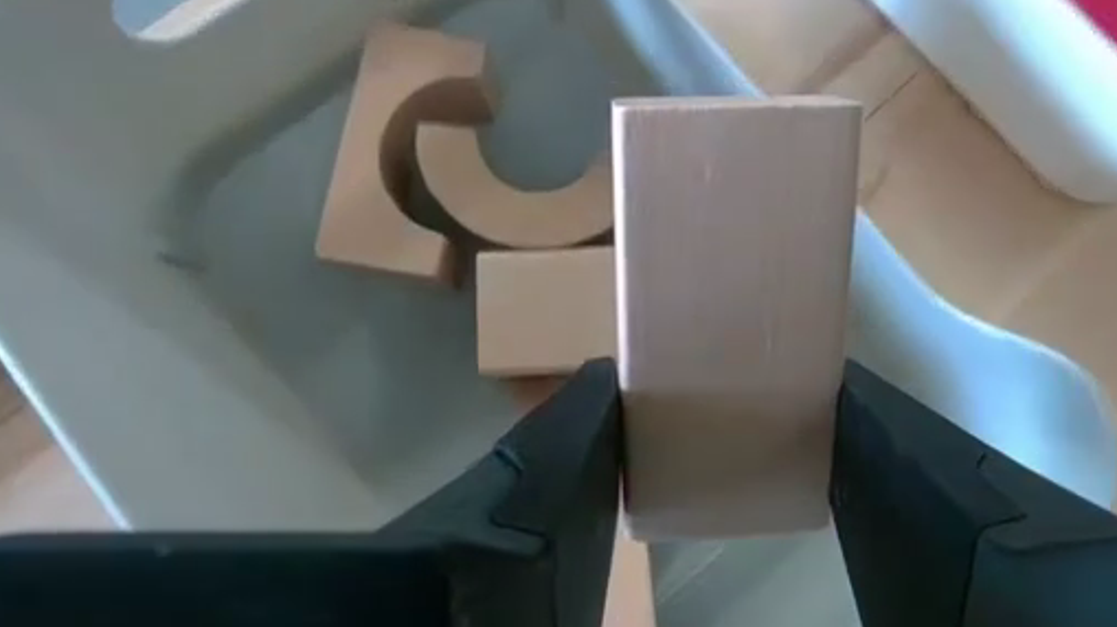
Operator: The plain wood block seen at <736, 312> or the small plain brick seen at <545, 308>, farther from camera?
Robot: small plain brick
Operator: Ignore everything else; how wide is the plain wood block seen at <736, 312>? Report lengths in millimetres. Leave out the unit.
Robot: 29
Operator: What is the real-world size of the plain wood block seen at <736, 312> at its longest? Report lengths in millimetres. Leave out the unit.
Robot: 59
